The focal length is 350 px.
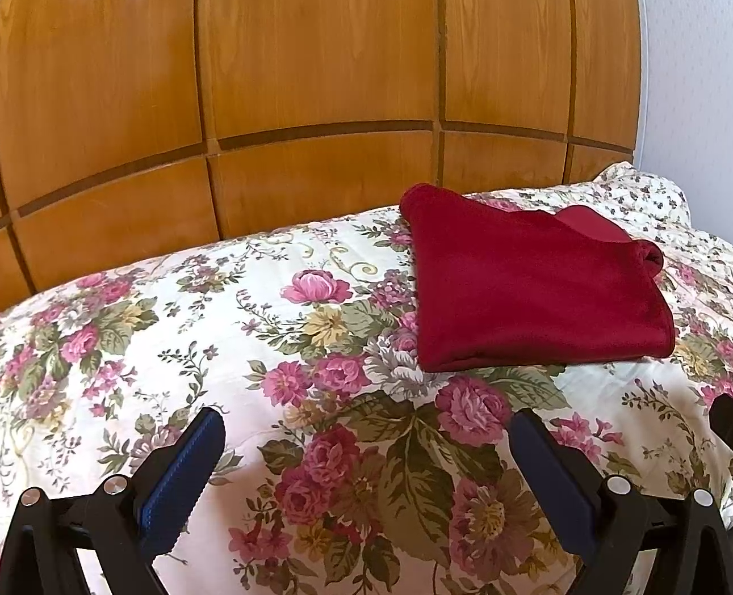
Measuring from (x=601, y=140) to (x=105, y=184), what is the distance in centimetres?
112.8

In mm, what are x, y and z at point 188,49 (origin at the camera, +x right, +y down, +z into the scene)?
(-258, -364, 363)

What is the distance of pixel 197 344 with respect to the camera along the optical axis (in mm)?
271

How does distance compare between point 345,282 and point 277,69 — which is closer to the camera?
point 345,282

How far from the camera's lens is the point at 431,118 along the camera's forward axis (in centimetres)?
56.0

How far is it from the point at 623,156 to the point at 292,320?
1100mm

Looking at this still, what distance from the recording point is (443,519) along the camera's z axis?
0.143 metres

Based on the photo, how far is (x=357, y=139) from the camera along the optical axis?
0.537 m

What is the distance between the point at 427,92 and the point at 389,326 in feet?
1.536

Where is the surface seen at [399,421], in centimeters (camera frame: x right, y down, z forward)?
(2.0, 7.4, 19.9)

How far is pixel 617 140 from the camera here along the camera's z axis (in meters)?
0.758

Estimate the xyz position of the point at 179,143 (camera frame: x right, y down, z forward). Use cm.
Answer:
(-27.9, -23.3, 43.3)

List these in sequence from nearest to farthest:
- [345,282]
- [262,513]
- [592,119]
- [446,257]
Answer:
1. [262,513]
2. [446,257]
3. [345,282]
4. [592,119]

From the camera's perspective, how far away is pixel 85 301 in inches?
13.06

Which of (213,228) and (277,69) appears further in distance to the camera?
(213,228)

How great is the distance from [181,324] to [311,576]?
9.83 inches

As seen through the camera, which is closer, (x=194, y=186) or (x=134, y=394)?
(x=134, y=394)

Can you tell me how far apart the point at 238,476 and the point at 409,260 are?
0.929ft

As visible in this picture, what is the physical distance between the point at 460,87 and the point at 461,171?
170 mm

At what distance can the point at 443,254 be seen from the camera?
27.1 cm

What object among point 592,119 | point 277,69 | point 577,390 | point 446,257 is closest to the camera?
point 577,390

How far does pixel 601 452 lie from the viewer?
0.542ft

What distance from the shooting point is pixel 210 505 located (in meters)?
0.151
